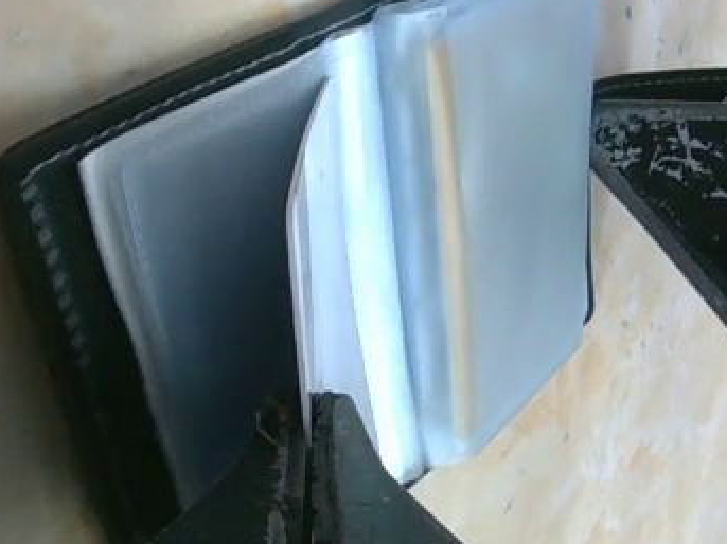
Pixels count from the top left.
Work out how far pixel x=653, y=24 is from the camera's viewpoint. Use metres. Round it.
0.27 metres

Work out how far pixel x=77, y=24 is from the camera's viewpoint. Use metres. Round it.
0.12 metres

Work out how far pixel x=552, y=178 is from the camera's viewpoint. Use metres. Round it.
0.20 metres

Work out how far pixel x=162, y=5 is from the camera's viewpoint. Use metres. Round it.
0.13 metres

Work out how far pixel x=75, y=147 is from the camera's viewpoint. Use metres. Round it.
0.11 metres

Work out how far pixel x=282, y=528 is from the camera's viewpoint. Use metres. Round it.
0.09 metres

